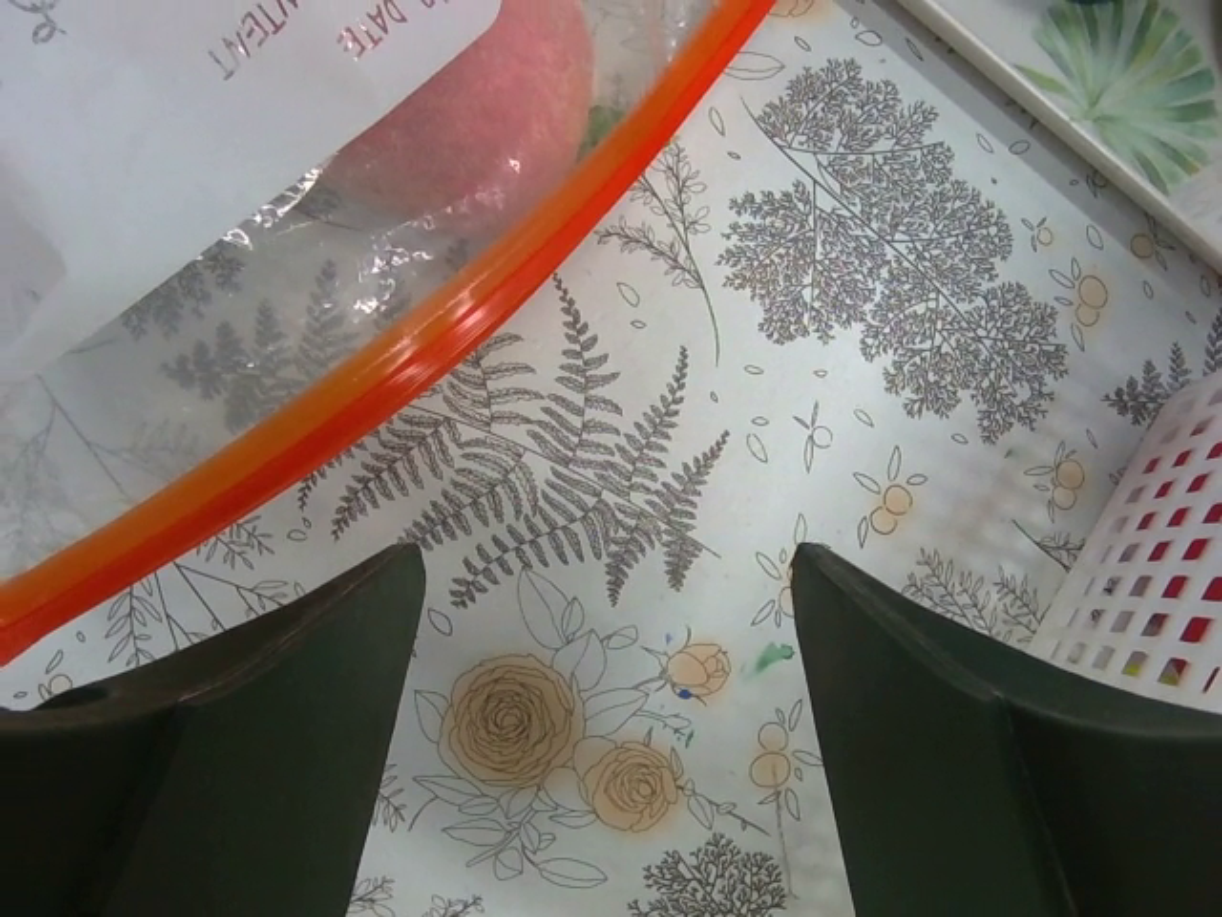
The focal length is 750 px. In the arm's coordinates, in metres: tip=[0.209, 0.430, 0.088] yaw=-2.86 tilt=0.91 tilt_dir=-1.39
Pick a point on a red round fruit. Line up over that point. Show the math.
Red round fruit: at (485, 138)
Where the gripper would land: (577, 539)
Error right in the picture ≈ -0.026 m
Error up in the picture ≈ 0.114 m
Picture right, in the arm's axes = (cos(yaw), sin(yaw)) = (cos(-2.86), sin(-2.86)) = (-0.961, -0.278)
Picture up, in the arm's axes = (-sin(yaw), cos(yaw)) = (0.278, -0.961)
Move = error right * picture right + error up * picture up = -0.026 * (-0.961, -0.278) + 0.114 * (0.278, -0.961) = (0.057, -0.102) m
Goal = tip + move = (0.209, 0.430) + (0.057, -0.102) = (0.266, 0.328) m
Length of the move = sqrt(0.057^2 + (-0.102)^2) = 0.117 m
Lined up to begin with (within 0.02 m)? 0.117 >= 0.02, so no
